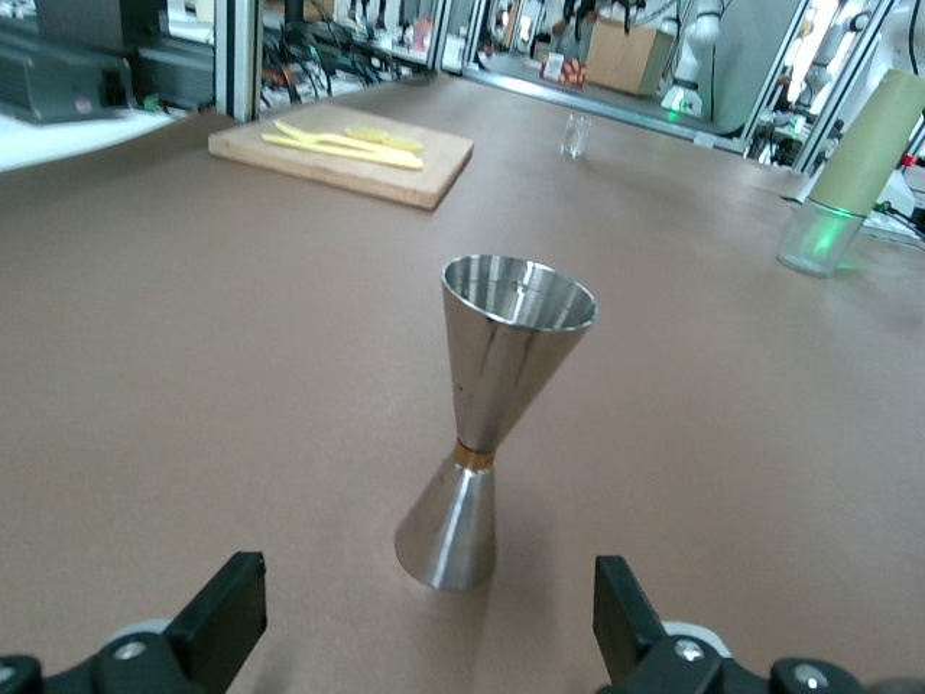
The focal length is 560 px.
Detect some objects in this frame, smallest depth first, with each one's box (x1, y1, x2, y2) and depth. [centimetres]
1. metal jigger: [395, 256, 597, 590]; 14.7 cm
2. black electronic device: [0, 19, 132, 124]; 53.6 cm
3. yellow plastic knife: [262, 133, 423, 171]; 63.1 cm
4. green cylinder: [808, 69, 925, 217]; 66.7 cm
5. black electronic device: [132, 38, 214, 110]; 67.4 cm
6. clear plastic cup: [778, 198, 866, 278]; 70.8 cm
7. wooden cutting board: [208, 103, 474, 210]; 72.1 cm

